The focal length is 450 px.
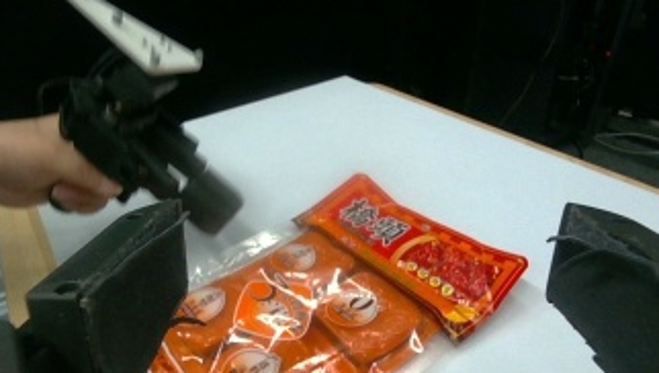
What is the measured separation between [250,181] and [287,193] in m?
0.05

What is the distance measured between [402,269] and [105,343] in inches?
11.63

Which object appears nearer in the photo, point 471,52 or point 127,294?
point 127,294

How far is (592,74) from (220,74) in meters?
1.30

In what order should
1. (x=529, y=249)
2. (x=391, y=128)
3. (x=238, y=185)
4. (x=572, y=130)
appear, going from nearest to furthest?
(x=529, y=249), (x=238, y=185), (x=391, y=128), (x=572, y=130)

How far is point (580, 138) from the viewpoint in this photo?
170.4cm

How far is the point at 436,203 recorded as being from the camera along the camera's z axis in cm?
43.8

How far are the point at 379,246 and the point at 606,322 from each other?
292 mm

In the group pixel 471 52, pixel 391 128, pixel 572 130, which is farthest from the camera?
pixel 572 130

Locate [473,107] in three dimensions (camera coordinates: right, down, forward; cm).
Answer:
(53.2, -29.0, 166.3)

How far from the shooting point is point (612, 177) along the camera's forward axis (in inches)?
18.42

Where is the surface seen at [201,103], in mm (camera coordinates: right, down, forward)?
(-379, -244, 1321)

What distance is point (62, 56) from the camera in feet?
3.54

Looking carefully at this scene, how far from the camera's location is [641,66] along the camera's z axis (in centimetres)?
190.0

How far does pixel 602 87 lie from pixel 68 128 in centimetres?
169.4

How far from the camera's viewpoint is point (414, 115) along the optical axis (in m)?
0.62

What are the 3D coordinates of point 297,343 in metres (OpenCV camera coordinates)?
(-0.020, 0.098, 0.275)

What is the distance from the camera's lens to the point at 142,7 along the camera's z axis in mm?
1116

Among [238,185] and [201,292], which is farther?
[238,185]

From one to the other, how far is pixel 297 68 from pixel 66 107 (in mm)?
1264

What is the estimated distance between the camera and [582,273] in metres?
0.08

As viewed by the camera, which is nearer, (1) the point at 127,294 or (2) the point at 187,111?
(1) the point at 127,294

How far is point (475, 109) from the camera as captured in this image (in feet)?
5.47
